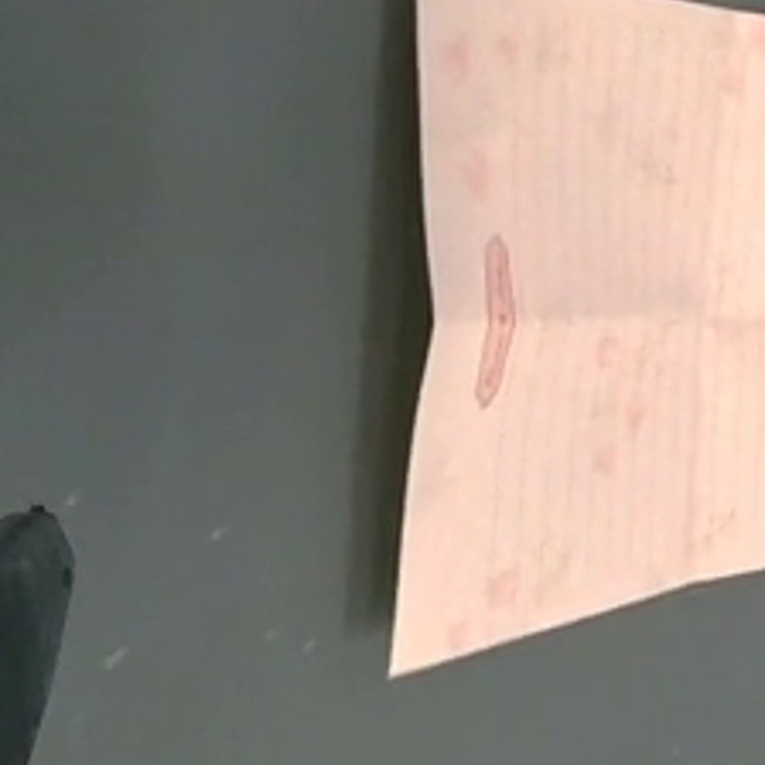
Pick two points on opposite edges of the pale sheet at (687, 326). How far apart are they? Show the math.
True size ≈ 14.0 cm
Edges: (678, 586), (700, 9)
Size in pixels = √((700 - 678)² + (586 - 9)²) = 577 px
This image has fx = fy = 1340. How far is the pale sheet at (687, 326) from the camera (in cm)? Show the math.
Depth = focal length · true size / size in pixels = 1340 · 14.0 / 577 = 32.5 cm
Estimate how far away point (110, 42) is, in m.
0.214
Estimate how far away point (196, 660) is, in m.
0.246
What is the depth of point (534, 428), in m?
0.292
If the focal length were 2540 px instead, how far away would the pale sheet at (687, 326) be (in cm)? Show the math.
Depth = focal length · true size / size in pixels = 2540 · 14.0 / 577 = 61.6 cm
